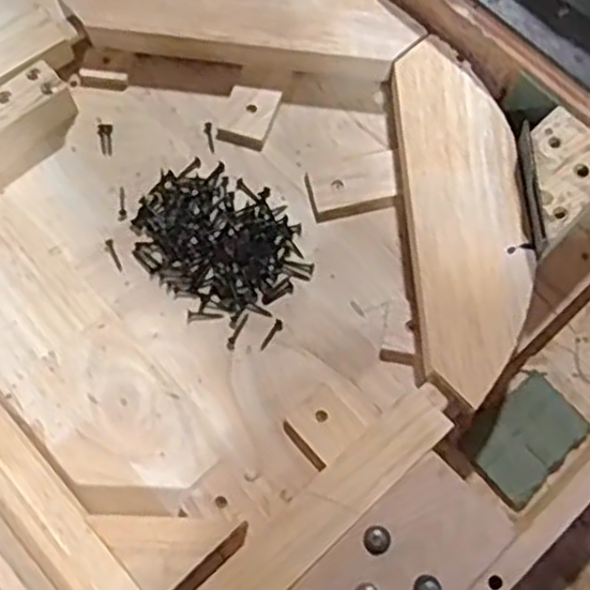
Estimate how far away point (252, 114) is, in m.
0.701
